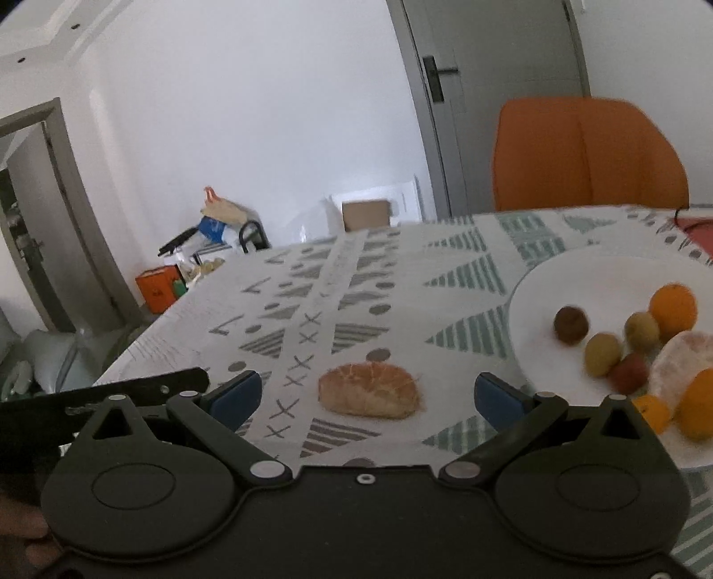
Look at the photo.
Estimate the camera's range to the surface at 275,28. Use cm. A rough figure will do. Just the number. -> 126
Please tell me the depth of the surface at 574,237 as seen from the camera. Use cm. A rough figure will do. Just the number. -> 32
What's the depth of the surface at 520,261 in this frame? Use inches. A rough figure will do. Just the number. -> 12
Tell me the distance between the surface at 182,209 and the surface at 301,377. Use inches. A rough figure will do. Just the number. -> 85
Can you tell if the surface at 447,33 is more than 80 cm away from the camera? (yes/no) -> Yes.
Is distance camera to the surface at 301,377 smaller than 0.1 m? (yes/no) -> No.
